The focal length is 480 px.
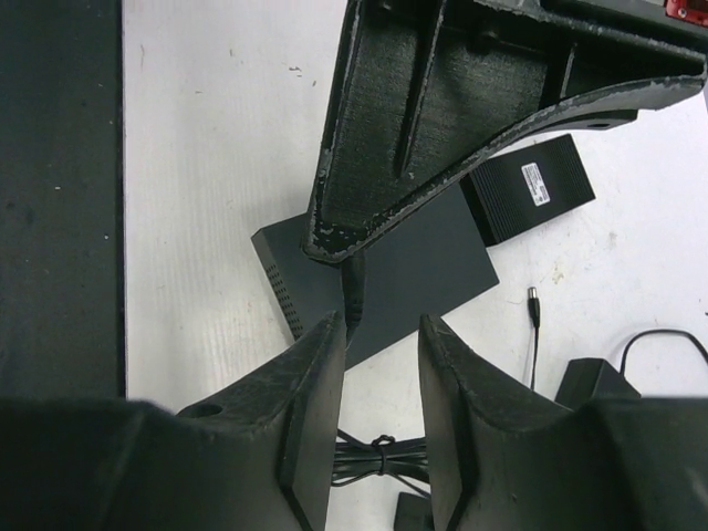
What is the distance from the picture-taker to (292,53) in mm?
347

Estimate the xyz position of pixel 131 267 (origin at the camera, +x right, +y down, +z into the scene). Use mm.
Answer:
(-124, 1, 277)

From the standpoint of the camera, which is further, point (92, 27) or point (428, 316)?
point (92, 27)

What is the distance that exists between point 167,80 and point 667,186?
539mm

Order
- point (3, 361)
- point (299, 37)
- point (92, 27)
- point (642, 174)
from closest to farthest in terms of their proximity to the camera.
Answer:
point (3, 361) → point (92, 27) → point (299, 37) → point (642, 174)

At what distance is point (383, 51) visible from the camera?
0.428 ft

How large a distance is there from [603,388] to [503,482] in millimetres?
382

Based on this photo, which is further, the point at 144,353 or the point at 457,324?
the point at 457,324

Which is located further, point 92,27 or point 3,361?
point 92,27

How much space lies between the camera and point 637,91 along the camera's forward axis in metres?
0.125

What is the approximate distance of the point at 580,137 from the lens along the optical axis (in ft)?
1.569

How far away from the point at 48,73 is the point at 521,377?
0.383 metres

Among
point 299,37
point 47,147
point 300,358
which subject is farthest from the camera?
point 299,37

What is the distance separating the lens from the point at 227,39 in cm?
32.7

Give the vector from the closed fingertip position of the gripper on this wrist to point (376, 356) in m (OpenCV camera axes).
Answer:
(0.008, 0.045, 0.184)

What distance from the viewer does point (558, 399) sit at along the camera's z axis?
1.296ft

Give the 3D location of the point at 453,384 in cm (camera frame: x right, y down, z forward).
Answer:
(1.8, 2.2, 8.8)

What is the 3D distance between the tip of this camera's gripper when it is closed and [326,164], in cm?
5.1

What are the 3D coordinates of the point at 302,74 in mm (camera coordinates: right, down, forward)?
(-36, -137, 347)

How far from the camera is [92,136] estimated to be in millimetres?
280

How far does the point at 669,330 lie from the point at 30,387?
0.552m

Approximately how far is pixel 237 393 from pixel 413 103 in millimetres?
90

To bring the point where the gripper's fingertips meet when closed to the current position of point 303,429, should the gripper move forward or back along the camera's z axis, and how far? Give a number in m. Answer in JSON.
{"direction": "back", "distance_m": 0.072}

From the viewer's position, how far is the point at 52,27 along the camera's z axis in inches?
11.08

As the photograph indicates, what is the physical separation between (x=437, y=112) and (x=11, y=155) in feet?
0.782

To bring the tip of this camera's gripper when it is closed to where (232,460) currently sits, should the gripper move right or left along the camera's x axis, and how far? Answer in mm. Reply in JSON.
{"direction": "left", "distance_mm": 20}

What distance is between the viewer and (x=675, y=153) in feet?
1.834
